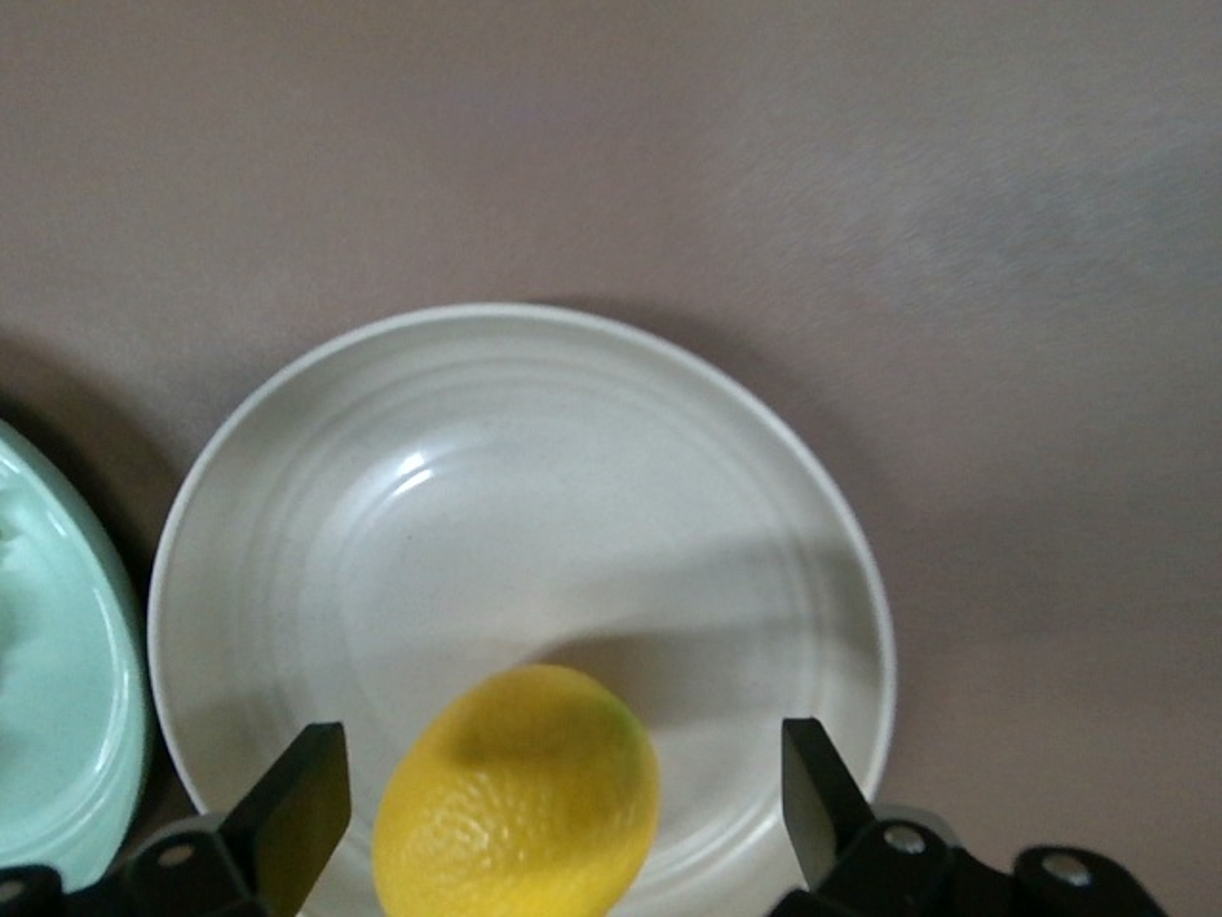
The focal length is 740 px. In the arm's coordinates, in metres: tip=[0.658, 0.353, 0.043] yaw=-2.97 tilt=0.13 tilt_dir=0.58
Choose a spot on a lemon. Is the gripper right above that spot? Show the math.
Lemon: at (516, 812)
Going straight down, the gripper lands at: (575, 706)
Gap right in the image ≈ -0.009 m
Gap up in the image ≈ -0.014 m
Image right, in the arm's axes = (cos(yaw), sin(yaw)) = (cos(-2.97), sin(-2.97)) = (-0.985, -0.171)
Image up, in the arm's axes = (-sin(yaw), cos(yaw)) = (0.171, -0.985)
Move = gap right × image right + gap up × image up = -0.009 × (-0.985, -0.171) + (-0.014) × (0.171, -0.985) = (0.006, 0.015) m
Target = tip + move = (0.658, 0.353) + (0.006, 0.015) = (0.664, 0.368) m
Distance to move = √(0.006² + 0.015²) = 0.016 m
Lined up (within 0.02 m)? 0.016 < 0.02, so yes
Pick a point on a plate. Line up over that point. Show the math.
Plate: at (516, 497)
Going straight down, the gripper lands at: (575, 706)
Gap right in the image ≈ -0.021 m
Gap up in the image ≈ 0.043 m
Image right, in the arm's axes = (cos(yaw), sin(yaw)) = (cos(-2.97), sin(-2.97)) = (-0.985, -0.171)
Image up, in the arm's axes = (-sin(yaw), cos(yaw)) = (0.171, -0.985)
Move = gap right × image right + gap up × image up = -0.021 × (-0.985, -0.171) + 0.043 × (0.171, -0.985) = (0.028, -0.039) m
Target = tip + move = (0.658, 0.353) + (0.028, -0.039) = (0.686, 0.314) m
Distance to move = √(0.028² + (-0.039)²) = 0.048 m
Lined up to begin with (within 0.02 m)? 0.048 ≥ 0.02, so no
